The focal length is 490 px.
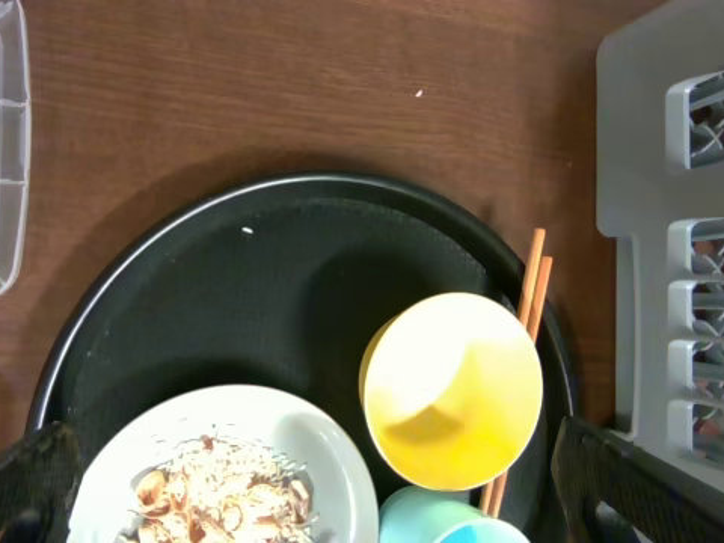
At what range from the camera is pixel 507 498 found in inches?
14.37

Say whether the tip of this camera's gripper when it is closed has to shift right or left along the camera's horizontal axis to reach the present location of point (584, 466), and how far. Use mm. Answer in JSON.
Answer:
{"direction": "right", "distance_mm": 48}

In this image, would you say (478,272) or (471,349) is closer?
(471,349)

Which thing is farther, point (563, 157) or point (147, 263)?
point (563, 157)

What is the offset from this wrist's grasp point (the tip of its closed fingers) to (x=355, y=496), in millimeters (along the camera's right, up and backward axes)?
(4, -112, -223)

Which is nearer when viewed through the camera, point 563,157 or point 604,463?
point 604,463

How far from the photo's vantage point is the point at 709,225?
1.135ft

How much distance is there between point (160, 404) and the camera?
0.888 ft

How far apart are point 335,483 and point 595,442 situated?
261 millimetres

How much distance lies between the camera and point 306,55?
1.117 ft

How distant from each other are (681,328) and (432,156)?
0.208 m

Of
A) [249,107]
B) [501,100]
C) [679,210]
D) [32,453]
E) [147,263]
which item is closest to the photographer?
[32,453]

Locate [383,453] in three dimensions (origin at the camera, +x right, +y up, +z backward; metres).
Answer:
(0.012, -0.106, -0.286)

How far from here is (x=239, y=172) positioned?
321mm

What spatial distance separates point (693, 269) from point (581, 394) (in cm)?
12.0

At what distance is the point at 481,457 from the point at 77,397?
0.255 metres

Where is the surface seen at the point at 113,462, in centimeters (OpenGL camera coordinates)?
(-13.9, -10.7, -26.3)

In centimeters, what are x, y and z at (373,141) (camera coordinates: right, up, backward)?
(0.7, 9.3, -35.3)

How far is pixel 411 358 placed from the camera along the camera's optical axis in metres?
0.344

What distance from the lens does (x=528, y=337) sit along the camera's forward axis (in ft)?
1.044

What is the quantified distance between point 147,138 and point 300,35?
0.129 m

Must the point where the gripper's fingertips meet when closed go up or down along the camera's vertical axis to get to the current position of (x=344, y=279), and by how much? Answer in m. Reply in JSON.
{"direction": "up", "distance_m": 0.028}

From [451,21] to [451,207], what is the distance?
0.494 feet

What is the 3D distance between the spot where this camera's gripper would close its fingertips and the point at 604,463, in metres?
0.050

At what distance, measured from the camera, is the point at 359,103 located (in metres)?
0.351

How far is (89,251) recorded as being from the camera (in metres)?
0.288

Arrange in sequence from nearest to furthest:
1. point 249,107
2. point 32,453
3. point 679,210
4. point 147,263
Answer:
point 32,453 < point 147,263 < point 249,107 < point 679,210
